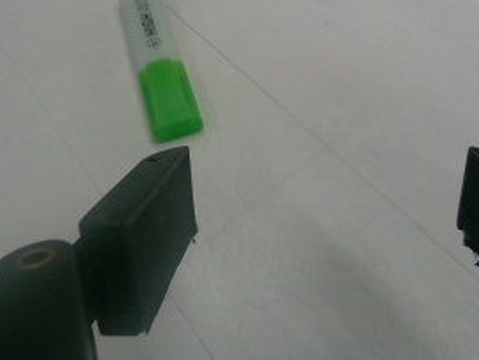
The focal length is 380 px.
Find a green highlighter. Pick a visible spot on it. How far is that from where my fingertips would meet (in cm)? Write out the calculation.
Where the fingertips would meet: at (322, 171), depth ≈ 11.2 cm
Green highlighter: at (176, 120), depth ≈ 17.6 cm
Forward = object depth − fingertip depth = 17.6 − 11.2 = 6.4 cm
Right of the fingertips ≈ -6.2 cm
Down from the fingertips ≈ -2.0 cm
Straight-line distance = √(forward² + right² + down²) = √(6.4² + (-6.2)² + (-2.0)²) = 9.1 cm
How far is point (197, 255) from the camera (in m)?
0.153
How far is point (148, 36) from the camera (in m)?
0.205
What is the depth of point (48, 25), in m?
0.231
